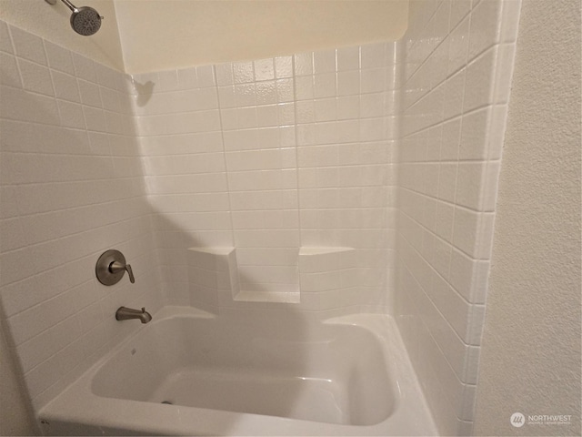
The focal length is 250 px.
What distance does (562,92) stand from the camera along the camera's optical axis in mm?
332

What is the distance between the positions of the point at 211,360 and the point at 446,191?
1369 mm

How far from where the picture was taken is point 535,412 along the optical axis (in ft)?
1.28

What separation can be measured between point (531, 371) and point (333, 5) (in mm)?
1283

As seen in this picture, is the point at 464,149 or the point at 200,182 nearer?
the point at 464,149

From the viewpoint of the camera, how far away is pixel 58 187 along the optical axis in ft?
2.78

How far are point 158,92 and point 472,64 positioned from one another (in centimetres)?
125

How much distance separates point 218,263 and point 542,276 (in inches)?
45.0

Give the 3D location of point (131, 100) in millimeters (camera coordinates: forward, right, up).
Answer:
(1208, -779, 575)

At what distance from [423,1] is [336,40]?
369mm

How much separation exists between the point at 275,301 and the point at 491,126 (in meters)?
1.08

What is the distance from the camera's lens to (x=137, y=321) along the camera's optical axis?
1188mm

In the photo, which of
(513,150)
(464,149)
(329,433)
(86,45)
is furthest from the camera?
(86,45)

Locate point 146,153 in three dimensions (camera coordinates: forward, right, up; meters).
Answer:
(1.25, -0.73, 0.33)

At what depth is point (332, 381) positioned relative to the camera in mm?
1231

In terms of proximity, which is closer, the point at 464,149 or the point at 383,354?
the point at 464,149

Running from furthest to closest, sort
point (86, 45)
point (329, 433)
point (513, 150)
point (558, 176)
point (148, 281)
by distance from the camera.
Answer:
point (148, 281) → point (86, 45) → point (329, 433) → point (513, 150) → point (558, 176)

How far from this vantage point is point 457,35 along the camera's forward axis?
505 mm

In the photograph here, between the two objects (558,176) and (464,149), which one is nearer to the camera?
(558,176)

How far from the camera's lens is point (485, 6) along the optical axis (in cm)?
42

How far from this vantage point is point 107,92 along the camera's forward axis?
42.1 inches

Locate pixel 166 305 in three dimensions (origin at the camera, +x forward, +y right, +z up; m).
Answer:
(1.39, -0.70, -0.49)

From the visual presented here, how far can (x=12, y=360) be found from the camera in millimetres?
731
